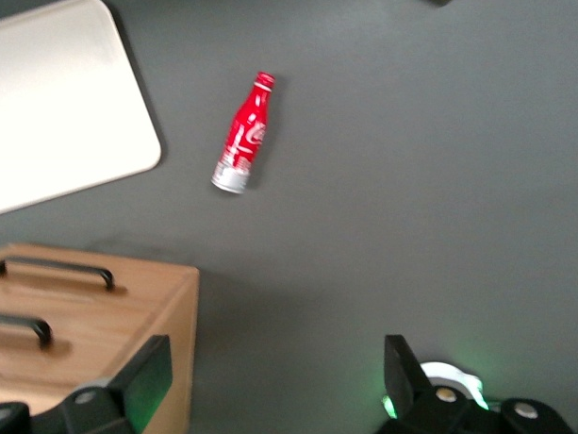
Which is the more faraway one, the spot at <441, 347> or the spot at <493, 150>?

the spot at <441, 347>

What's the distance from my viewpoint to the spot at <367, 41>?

22.2 inches

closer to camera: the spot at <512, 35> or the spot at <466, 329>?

the spot at <512, 35>

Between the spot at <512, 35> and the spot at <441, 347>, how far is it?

22.0 inches

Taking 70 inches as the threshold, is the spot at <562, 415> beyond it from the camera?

no

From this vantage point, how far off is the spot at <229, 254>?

25.8 inches

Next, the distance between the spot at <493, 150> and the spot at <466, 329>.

13.3 inches

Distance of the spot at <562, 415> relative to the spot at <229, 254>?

29.7 inches

